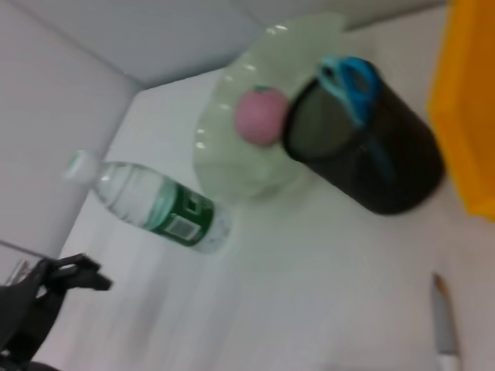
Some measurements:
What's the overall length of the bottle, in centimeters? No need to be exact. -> ~18 cm.
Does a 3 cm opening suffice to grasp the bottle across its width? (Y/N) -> N.
